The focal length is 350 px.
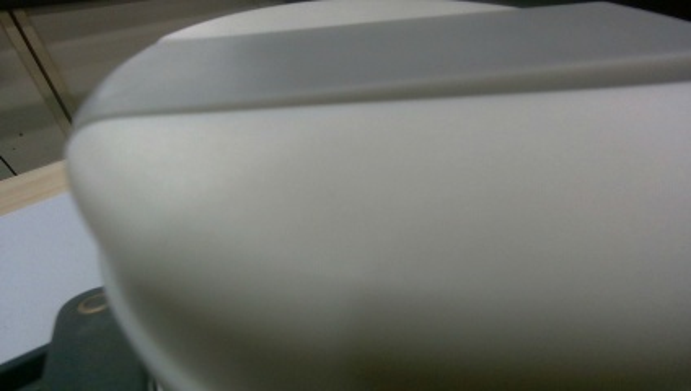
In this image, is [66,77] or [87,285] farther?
[66,77]

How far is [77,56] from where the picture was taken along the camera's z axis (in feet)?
3.420

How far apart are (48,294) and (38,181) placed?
0.556ft

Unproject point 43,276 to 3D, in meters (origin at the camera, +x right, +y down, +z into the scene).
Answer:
(-0.144, 0.039, 0.168)

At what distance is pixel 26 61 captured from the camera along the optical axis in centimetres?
96.3

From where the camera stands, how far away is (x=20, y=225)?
0.199 metres

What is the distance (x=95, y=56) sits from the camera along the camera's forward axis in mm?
1075

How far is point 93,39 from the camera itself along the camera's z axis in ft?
3.471

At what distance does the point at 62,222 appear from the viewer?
19.9cm

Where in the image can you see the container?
(408,245)

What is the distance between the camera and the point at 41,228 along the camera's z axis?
0.196 metres

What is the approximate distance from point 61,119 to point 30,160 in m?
0.153

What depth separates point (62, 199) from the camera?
0.217 meters

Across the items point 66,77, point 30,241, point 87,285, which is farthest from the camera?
point 66,77

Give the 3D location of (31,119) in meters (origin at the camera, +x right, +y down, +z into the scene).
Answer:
(-0.913, -0.220, 1.023)

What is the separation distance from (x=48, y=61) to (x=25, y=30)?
0.273 ft

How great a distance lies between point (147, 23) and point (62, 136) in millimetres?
446
